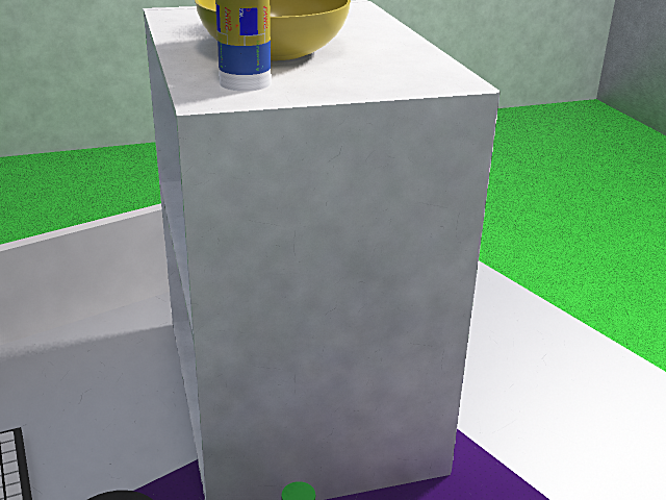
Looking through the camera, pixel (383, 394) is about 880 mm away.
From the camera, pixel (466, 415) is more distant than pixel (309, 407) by 211 mm.
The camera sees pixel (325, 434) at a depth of 885 mm.
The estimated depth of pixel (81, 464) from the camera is 977 mm.
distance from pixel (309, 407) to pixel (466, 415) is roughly 299 mm
